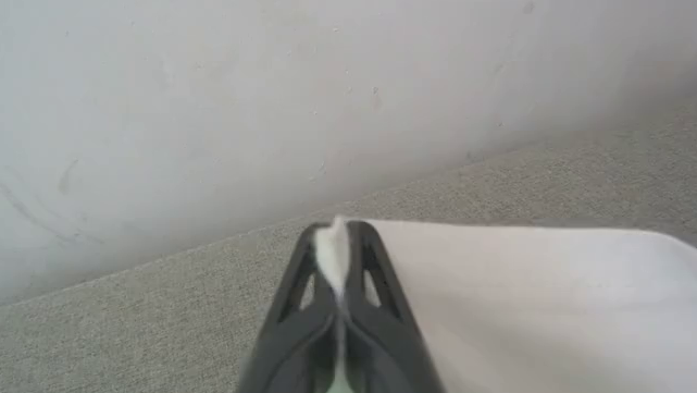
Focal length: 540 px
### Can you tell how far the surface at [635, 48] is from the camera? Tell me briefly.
The surface at [635, 48] sits about 44.0 cm away.

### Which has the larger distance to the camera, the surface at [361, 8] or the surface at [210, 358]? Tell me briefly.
Farther: the surface at [361, 8]

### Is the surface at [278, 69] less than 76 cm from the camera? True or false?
True

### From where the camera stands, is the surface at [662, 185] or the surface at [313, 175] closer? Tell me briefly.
The closer one is the surface at [662, 185].

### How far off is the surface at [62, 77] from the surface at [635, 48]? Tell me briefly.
They're about 43.4 cm apart.

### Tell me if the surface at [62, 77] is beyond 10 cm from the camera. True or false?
True

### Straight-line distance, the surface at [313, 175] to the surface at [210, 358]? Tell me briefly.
Somewhere around 21.3 cm.

